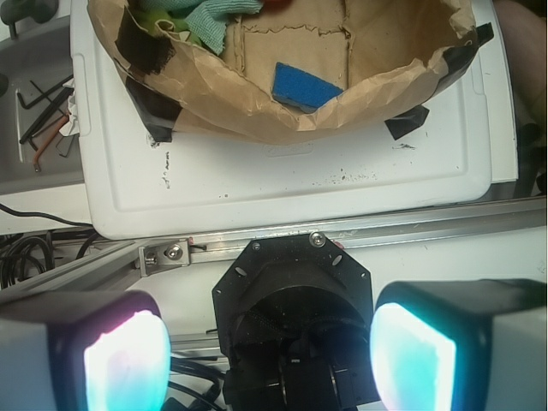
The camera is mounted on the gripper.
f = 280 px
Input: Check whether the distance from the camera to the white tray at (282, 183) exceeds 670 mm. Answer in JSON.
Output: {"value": false}
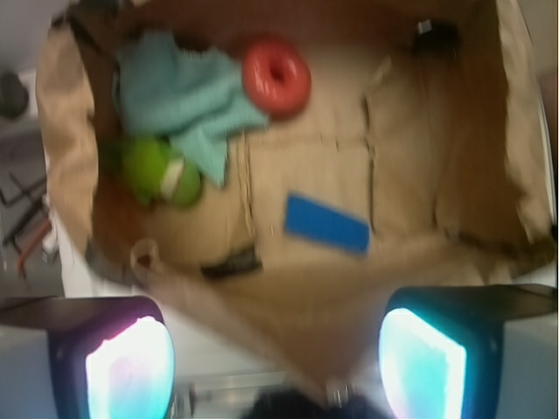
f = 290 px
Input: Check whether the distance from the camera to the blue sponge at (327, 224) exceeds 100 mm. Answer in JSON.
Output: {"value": true}
